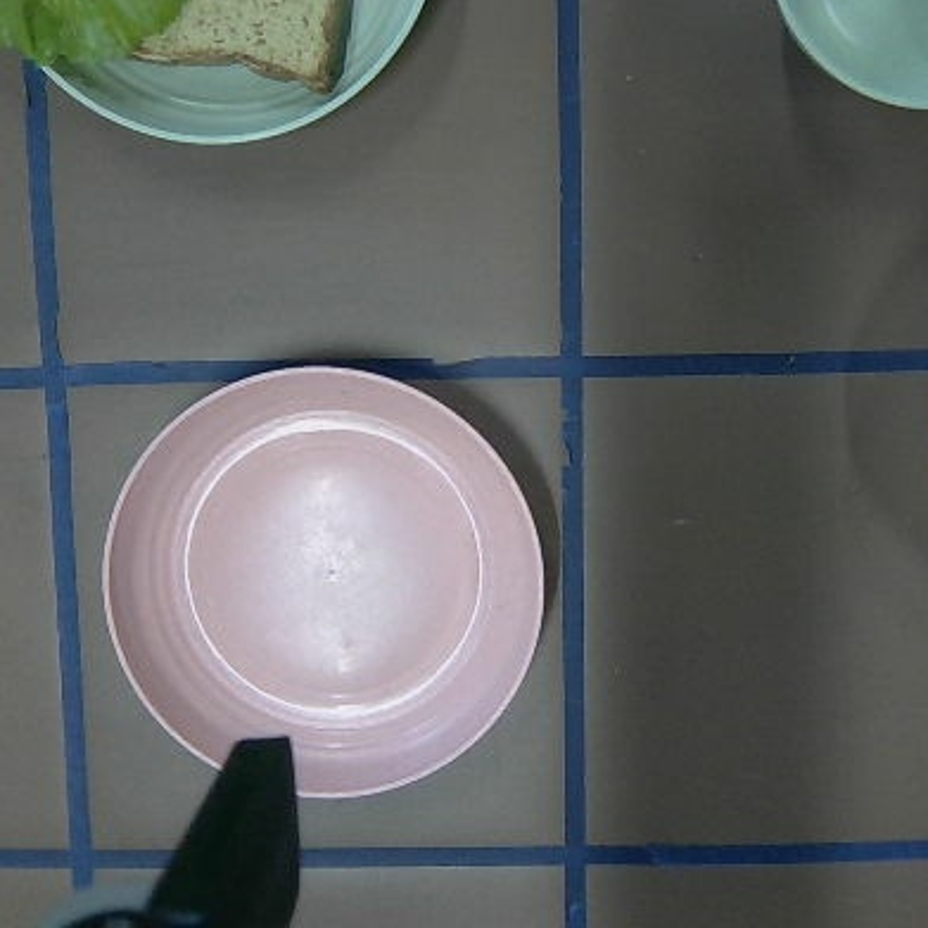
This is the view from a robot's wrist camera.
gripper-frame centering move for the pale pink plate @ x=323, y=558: left by 0.115 m and down by 0.075 m
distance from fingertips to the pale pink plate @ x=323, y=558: 0.383 m
